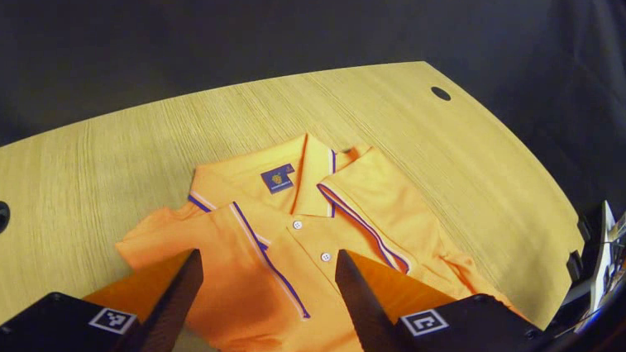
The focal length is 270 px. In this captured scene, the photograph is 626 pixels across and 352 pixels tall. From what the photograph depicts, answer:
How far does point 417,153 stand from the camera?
39.1cm

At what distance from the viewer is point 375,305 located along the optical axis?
0.10 m

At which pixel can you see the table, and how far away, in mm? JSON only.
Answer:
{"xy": [87, 168], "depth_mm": 239}

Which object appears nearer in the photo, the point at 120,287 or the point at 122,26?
the point at 120,287

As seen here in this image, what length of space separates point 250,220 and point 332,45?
1.231ft

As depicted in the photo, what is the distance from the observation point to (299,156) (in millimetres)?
327

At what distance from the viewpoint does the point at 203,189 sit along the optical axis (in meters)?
0.26

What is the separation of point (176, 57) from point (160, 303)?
1.100ft

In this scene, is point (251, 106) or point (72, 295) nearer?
point (72, 295)

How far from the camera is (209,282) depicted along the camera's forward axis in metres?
0.21

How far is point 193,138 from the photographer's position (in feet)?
1.03

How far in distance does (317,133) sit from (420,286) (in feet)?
0.96

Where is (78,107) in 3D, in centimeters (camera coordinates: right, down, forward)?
(-31.8, -9.9, 24.5)

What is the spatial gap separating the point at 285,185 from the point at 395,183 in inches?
5.37

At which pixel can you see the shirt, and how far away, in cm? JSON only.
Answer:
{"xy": [278, 259], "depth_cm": 24.3}

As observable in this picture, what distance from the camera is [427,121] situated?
1.485ft

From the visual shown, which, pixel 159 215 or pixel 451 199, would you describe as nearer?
pixel 159 215

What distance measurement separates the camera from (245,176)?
292 mm

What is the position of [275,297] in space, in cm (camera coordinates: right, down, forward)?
(-2.9, 12.8, 21.7)
